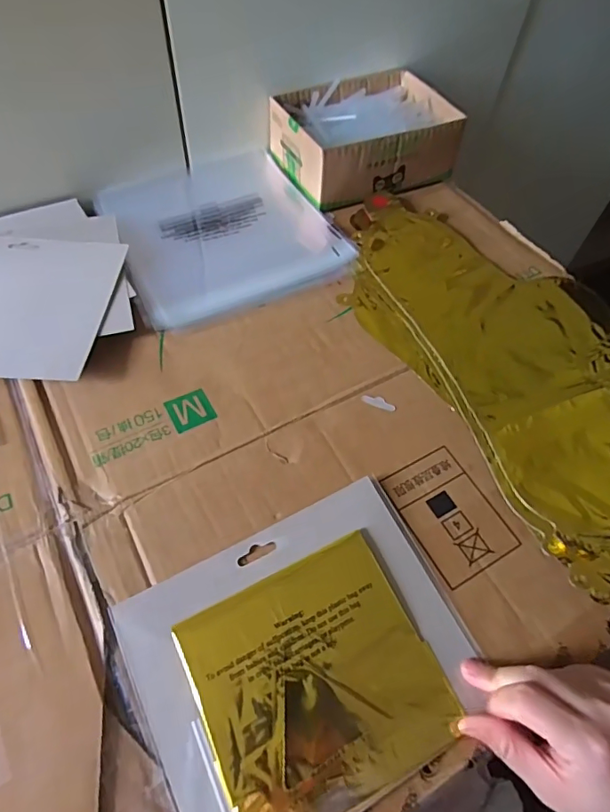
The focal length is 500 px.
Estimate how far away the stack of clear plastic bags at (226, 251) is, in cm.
52.2
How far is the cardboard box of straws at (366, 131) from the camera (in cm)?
56.5
